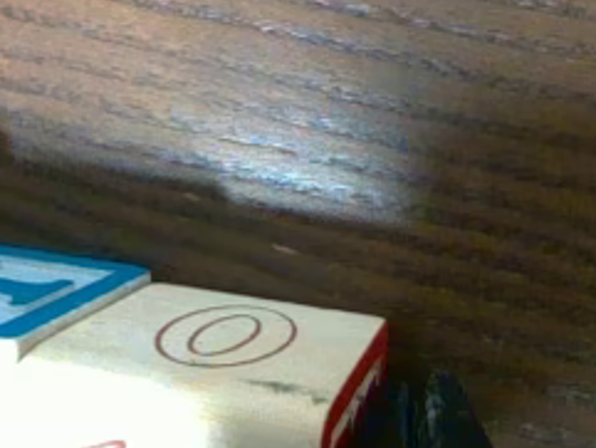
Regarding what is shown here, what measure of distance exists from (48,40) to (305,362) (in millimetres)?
57

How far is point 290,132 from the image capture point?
101mm

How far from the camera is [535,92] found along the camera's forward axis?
0.091 metres

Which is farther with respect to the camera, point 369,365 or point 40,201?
point 40,201

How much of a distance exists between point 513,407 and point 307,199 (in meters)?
0.036

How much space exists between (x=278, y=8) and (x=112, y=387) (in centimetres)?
4.9

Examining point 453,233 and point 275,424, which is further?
point 453,233

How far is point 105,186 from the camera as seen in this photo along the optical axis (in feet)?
0.360

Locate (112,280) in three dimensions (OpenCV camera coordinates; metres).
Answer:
(-0.022, 0.007, 0.102)

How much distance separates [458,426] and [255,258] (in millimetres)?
37

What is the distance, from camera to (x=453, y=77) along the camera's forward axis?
9.4cm

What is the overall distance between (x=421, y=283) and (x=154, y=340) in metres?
0.033

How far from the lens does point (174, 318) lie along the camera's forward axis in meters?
0.094

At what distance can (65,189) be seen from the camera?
0.111 m

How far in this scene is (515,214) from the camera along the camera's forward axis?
9.4cm

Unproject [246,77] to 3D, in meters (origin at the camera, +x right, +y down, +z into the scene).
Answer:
(-0.006, -0.018, 0.101)

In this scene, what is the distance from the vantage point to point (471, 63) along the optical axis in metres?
0.093

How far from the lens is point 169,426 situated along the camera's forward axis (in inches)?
2.99

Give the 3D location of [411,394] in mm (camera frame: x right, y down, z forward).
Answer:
(14, 21, 100)

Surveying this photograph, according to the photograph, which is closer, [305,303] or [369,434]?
[369,434]
